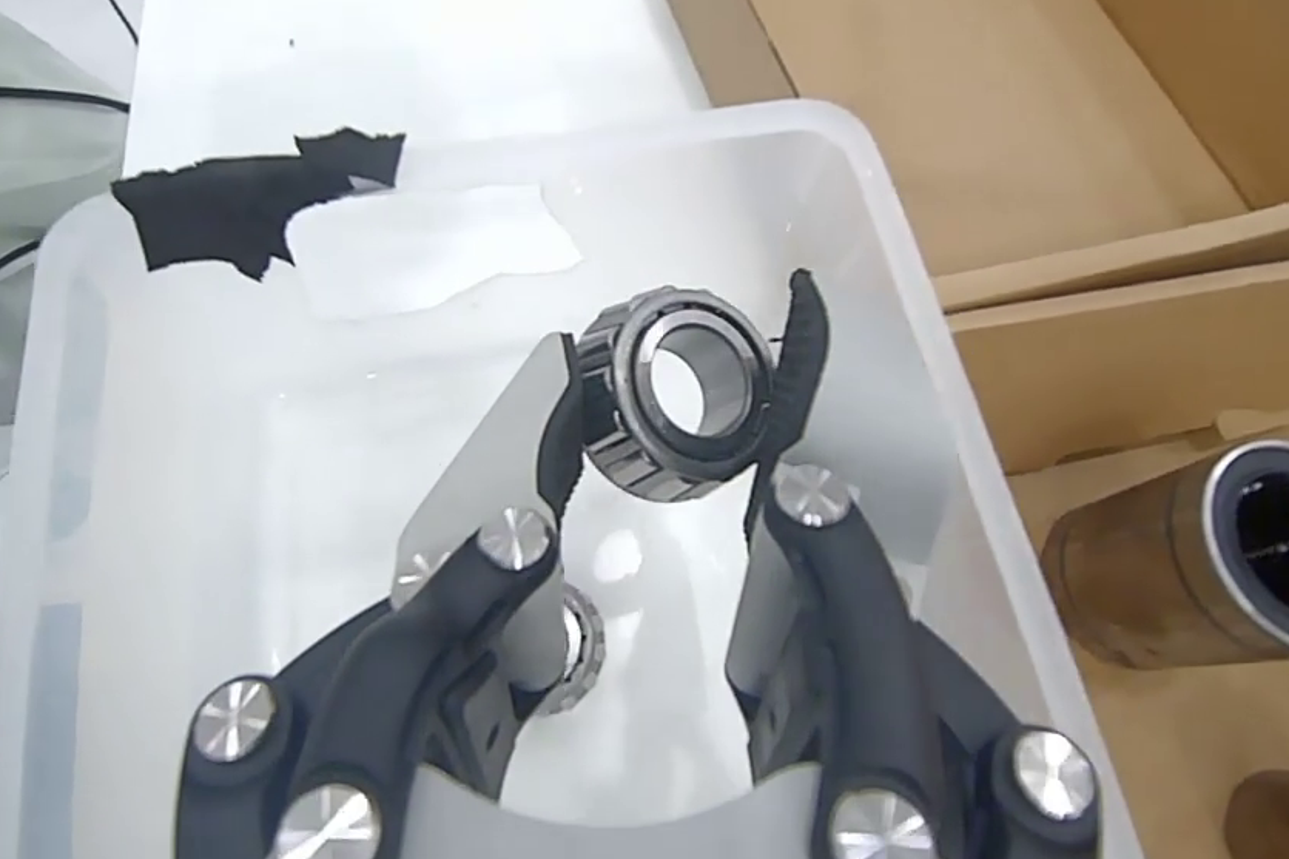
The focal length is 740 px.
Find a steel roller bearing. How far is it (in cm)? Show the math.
Pixel: (659, 460)
Endpoints: (668, 289), (687, 498)
Apparent span = sqrt((687 - 668)^2 + (498 - 289)^2) = 210 px
True span: about 3.4 cm
Depth = focal length * true span / apparent span = 740 * 3.4 / 210 = 12.0 cm
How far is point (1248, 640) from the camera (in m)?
0.16
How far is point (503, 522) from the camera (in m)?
0.09
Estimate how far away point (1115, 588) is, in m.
0.19
